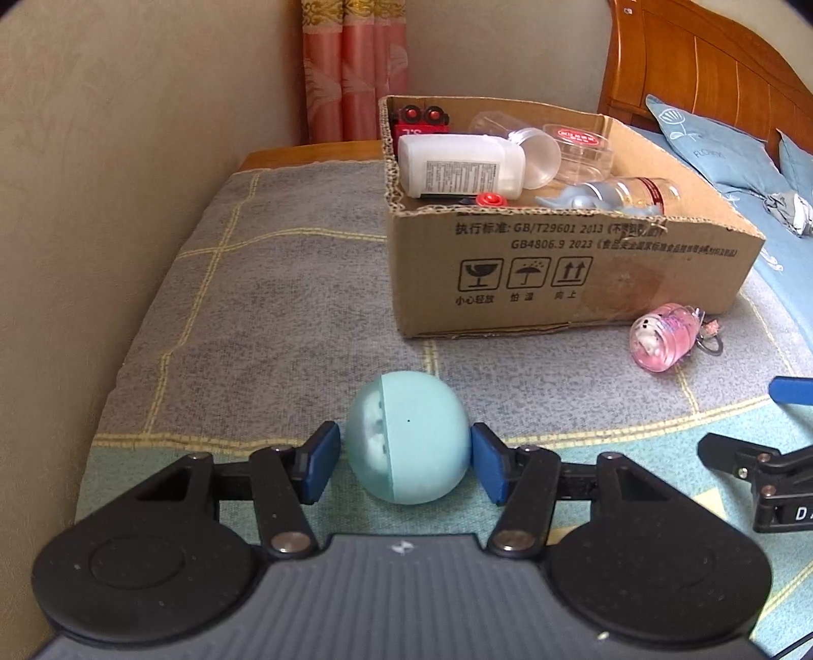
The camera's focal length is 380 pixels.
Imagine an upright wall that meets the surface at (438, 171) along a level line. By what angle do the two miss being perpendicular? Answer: 74°
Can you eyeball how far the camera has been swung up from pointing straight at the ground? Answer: 41°
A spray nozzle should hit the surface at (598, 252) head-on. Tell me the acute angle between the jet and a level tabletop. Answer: 2°
